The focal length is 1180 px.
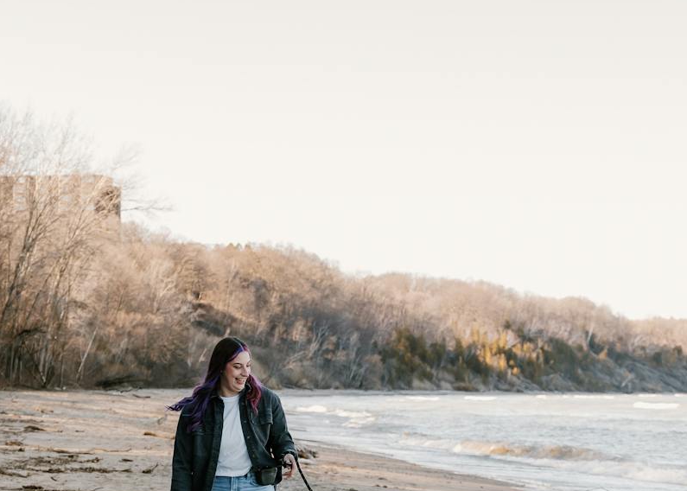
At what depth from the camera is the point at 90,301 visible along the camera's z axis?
175 feet

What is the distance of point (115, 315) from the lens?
60.9 m

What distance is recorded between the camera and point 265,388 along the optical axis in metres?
6.29

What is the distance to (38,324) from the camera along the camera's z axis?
165 feet

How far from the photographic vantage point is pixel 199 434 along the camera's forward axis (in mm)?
6505

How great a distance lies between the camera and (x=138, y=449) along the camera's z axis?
21601mm

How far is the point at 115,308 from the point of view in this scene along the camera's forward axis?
61.3 metres

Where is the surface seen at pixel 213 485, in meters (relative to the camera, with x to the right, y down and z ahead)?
(-0.73, 1.35, 6.53)

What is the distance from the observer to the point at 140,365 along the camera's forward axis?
66499 mm

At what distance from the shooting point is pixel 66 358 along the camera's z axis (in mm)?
54191

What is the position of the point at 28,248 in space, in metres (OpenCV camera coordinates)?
(-13.06, 0.12, 47.95)

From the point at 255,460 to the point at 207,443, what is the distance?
280 mm

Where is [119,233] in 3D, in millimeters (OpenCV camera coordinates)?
(-12111, -625, 62877)

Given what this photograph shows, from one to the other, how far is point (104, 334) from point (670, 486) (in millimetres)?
38619
